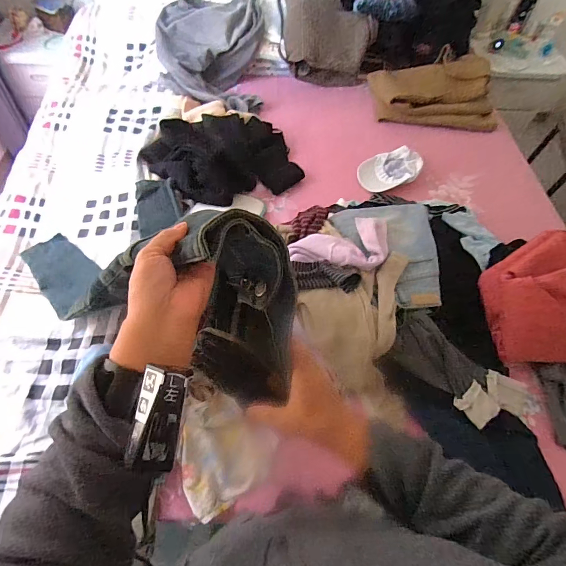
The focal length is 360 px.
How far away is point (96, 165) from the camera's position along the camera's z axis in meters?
1.098

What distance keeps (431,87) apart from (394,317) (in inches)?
42.53

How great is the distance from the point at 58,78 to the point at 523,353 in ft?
5.686

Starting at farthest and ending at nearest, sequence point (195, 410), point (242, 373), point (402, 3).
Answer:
1. point (402, 3)
2. point (195, 410)
3. point (242, 373)

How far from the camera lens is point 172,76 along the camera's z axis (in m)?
1.348

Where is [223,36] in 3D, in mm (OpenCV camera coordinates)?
(-232, -934, 1396)

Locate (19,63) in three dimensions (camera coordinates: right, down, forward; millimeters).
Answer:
(-1183, -979, 1568)

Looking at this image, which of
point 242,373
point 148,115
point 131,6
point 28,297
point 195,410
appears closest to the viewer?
point 242,373

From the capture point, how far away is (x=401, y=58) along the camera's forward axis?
1.525 m

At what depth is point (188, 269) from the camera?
0.314 metres

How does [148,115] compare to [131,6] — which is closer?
[148,115]

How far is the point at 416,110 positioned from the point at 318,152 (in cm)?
43.8

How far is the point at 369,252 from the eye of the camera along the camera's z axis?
88.1 cm

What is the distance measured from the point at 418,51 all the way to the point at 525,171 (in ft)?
2.091

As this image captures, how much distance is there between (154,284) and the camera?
0.283 metres

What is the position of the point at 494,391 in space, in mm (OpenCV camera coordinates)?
(488, 254, 848)

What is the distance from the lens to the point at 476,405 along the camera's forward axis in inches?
32.37

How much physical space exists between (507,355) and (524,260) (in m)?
0.238

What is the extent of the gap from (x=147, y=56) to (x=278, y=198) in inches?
32.56

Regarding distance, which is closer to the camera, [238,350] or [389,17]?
[238,350]

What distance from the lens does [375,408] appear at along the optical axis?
775 mm

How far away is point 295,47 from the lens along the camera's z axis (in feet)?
4.801

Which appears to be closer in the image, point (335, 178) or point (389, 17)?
point (335, 178)
